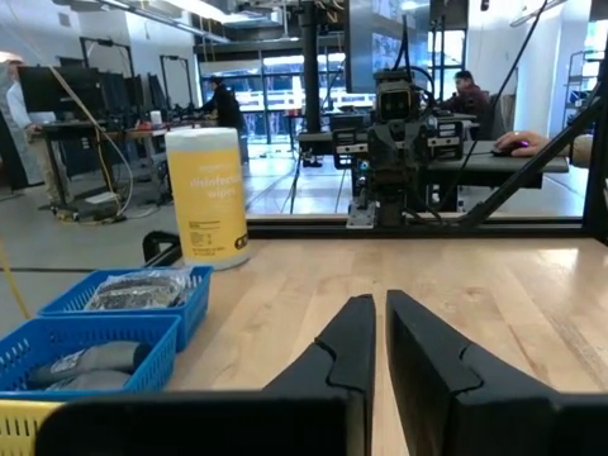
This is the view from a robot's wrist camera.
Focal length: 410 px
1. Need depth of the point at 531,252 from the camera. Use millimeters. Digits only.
632
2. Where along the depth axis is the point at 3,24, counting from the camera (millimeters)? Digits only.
4971
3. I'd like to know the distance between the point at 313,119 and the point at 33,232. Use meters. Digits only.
3.643
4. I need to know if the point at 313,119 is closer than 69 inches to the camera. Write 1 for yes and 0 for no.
1
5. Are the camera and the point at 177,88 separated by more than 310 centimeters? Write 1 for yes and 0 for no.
1
